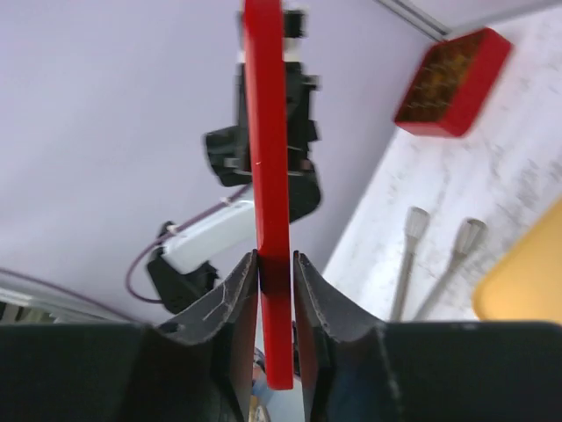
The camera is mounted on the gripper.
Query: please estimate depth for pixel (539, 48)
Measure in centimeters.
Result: In camera coordinates, pixel (539, 48) has a depth of 54.0 centimeters.
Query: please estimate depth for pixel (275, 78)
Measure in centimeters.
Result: In camera coordinates, pixel (275, 78) has a depth of 11.2 centimeters.
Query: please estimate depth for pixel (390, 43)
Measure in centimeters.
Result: In camera coordinates, pixel (390, 43) has a depth of 84.3 centimeters.
